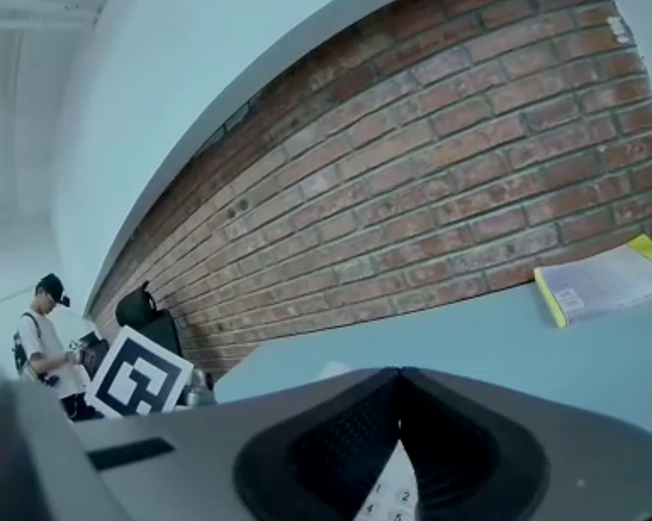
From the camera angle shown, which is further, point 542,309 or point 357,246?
point 357,246

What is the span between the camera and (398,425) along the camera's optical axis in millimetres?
100

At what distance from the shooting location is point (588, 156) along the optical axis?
290 millimetres

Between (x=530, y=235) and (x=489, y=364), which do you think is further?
(x=530, y=235)

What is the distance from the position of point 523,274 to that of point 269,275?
2.310 feet

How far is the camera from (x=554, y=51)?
0.861 ft

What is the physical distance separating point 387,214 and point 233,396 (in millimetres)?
598

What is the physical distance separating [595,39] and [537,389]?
0.633 m

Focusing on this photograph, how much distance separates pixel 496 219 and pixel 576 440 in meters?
0.499

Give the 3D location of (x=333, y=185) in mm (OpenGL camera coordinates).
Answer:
(14, 178, -608)

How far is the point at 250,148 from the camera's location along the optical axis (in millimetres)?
717

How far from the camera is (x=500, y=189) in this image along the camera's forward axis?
407 millimetres

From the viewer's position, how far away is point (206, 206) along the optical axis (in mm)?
900

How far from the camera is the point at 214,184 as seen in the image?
0.844 metres

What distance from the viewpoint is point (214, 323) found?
3.650 ft

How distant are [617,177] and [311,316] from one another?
840 millimetres

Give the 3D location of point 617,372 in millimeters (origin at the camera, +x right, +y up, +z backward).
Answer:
(307, -137, -154)

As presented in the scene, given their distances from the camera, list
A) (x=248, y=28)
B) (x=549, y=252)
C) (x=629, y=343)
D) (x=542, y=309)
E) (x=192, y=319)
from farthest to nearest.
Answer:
(x=192, y=319) > (x=248, y=28) > (x=549, y=252) > (x=542, y=309) > (x=629, y=343)

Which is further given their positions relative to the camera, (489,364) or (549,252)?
(549,252)

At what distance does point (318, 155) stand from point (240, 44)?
314 mm

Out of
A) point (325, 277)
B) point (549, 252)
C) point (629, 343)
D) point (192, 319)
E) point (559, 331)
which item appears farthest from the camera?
point (192, 319)

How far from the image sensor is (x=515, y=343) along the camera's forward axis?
31.0 cm

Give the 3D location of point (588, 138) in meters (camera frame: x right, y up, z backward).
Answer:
(0.466, 0.232, -0.279)
